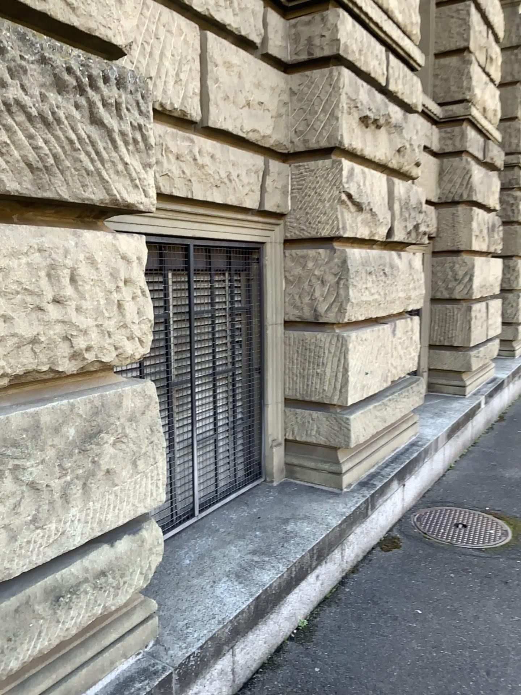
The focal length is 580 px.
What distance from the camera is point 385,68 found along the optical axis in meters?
3.84

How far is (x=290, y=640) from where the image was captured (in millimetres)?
2664

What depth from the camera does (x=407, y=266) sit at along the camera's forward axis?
160 inches

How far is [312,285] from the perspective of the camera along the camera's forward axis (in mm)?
3514

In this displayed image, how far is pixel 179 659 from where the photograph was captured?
80.5 inches

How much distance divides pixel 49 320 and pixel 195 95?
60.4 inches

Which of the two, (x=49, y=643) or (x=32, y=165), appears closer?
(x=32, y=165)

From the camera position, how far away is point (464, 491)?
4.45m

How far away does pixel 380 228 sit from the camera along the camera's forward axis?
12.4 feet

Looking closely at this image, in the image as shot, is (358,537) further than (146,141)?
Yes

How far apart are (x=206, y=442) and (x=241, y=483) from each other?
21.8 inches

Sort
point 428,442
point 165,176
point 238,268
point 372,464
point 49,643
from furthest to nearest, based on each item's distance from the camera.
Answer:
point 428,442 → point 372,464 → point 238,268 → point 165,176 → point 49,643

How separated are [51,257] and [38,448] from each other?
1.71 feet

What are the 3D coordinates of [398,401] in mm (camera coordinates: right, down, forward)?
(1018, 452, 4211)

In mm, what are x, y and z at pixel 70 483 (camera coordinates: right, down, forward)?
(-548, 416, 1674)

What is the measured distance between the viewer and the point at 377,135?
374cm

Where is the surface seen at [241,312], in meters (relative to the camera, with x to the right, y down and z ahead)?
(-0.11, -0.17, 3.45)

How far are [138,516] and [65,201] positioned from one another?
1.07 m

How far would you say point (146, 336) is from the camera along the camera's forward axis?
1942mm

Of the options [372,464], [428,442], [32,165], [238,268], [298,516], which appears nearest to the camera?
[32,165]

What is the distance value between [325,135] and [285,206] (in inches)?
19.3

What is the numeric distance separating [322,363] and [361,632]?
148 centimetres
